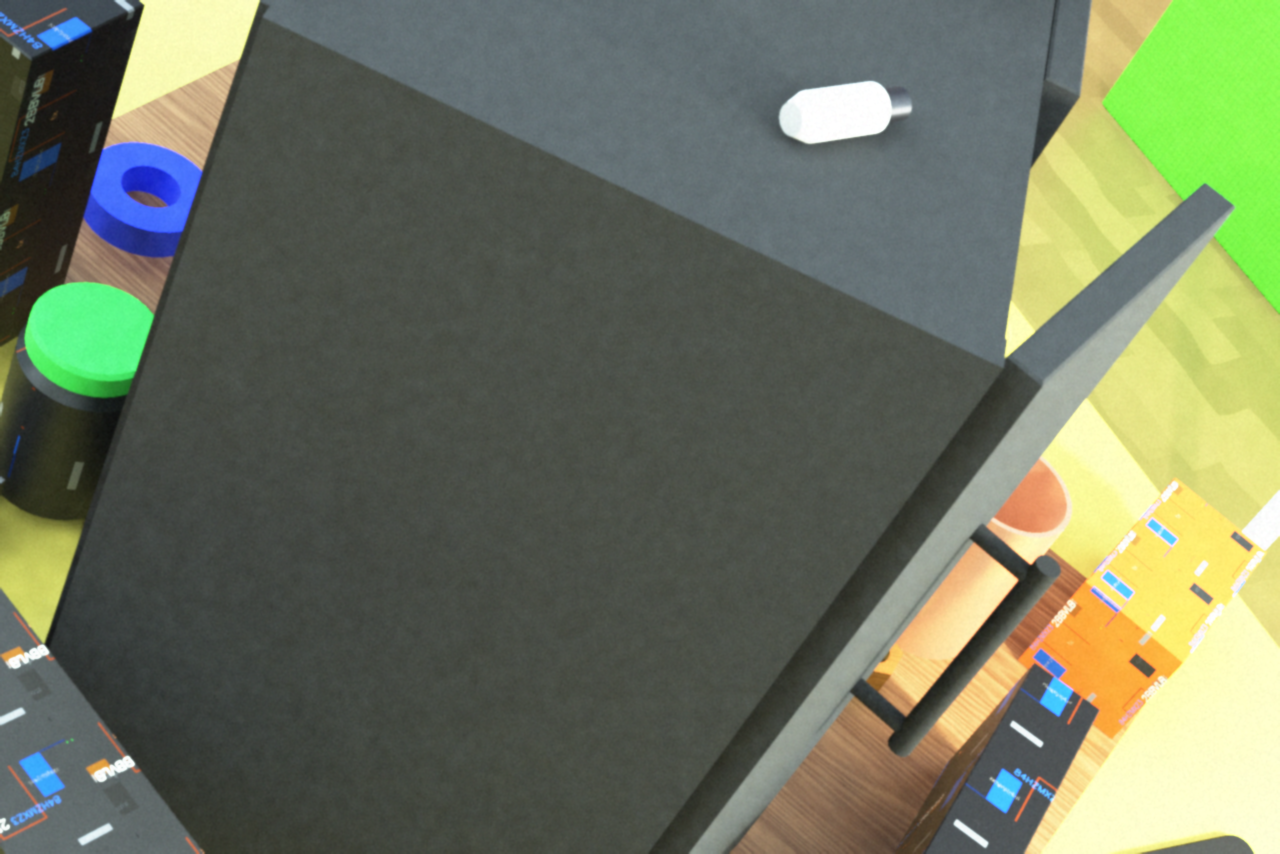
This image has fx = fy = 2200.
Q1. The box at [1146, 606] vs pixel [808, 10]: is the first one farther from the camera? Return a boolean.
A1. True

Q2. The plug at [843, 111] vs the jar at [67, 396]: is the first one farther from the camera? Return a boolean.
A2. False

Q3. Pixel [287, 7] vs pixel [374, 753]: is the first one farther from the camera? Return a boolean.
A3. False

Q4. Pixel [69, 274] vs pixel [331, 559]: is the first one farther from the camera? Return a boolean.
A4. True

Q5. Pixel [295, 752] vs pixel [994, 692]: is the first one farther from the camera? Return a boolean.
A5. False

